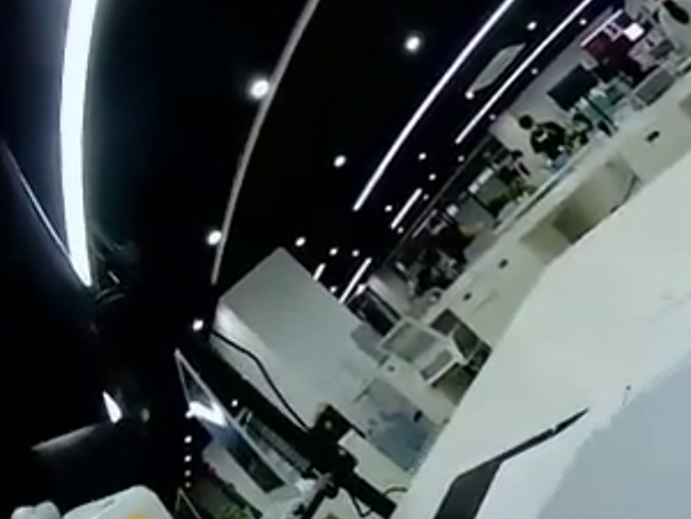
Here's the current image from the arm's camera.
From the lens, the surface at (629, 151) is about 2.00 meters away.
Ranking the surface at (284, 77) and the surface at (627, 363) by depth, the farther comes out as the surface at (284, 77).
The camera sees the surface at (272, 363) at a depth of 4.68 meters.
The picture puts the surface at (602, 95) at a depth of 5.02 meters.
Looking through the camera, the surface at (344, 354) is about 4.77 meters away.
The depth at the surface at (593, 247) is 0.86 meters.
